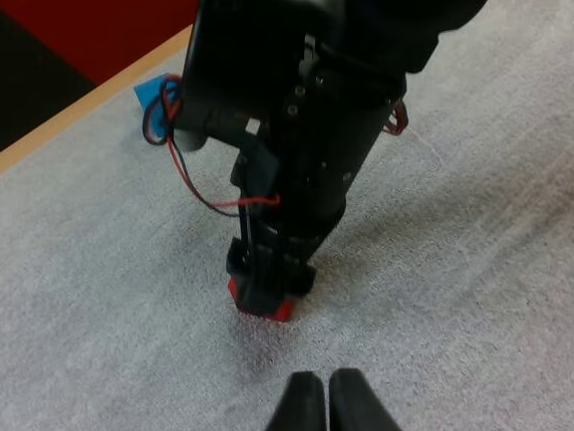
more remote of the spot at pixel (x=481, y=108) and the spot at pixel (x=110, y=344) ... spot at pixel (x=481, y=108)
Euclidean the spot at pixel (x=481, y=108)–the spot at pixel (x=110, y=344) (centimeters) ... 37.9
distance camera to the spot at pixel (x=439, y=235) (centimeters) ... 47.5
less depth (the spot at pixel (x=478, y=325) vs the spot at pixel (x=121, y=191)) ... spot at pixel (x=478, y=325)
